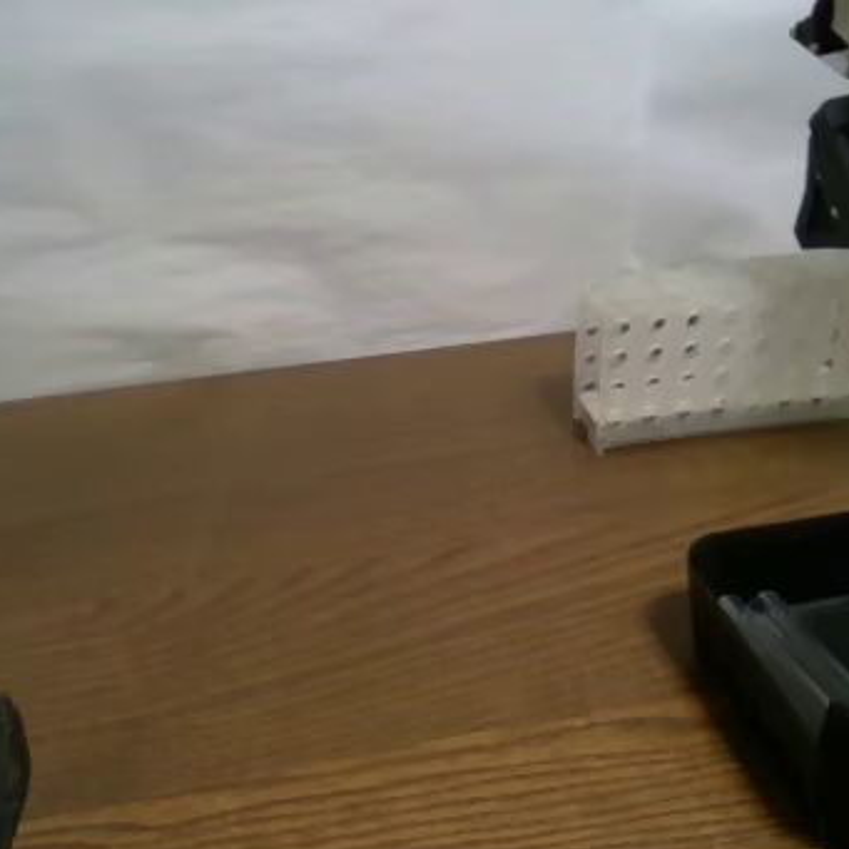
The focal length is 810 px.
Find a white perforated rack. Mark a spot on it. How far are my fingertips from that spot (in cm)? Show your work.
Where the fingertips would meet: pixel (417, 748), depth ≈ 9.7 cm
White perforated rack: pixel (720, 344), depth ≈ 47.5 cm
Forward = object depth - fingertip depth = 47.5 - 9.7 = 37.8 cm
Right of the fingertips ≈ 17.9 cm
Down from the fingertips ≈ -9.9 cm
Distance = sqrt(forward^2 + right^2 + down^2) = sqrt(37.8^2 + 17.9^2 + (-9.9)^2) = 43.0 cm
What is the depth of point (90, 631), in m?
0.379
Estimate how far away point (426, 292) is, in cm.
62.6
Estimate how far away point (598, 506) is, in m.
0.443
